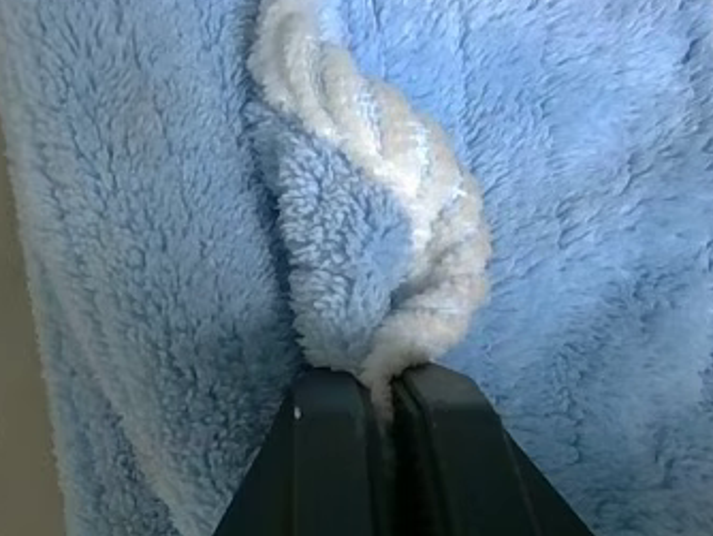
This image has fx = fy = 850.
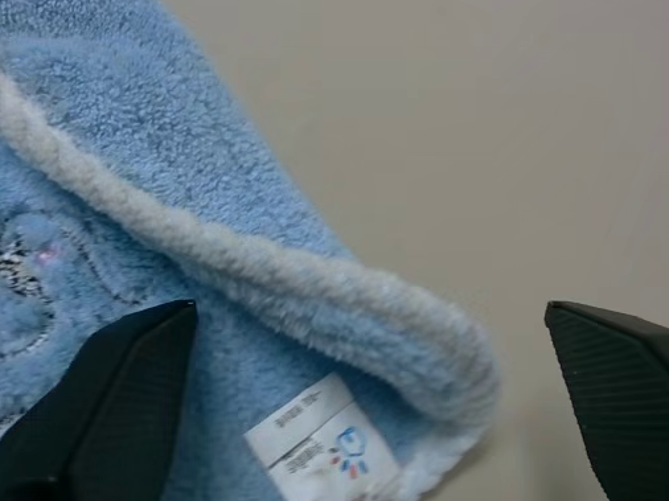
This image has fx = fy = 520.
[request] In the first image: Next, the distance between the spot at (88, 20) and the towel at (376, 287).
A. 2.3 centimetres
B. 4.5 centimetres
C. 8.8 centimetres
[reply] B
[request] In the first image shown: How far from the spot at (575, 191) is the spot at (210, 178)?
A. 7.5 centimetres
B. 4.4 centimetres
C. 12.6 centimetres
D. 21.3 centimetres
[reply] B
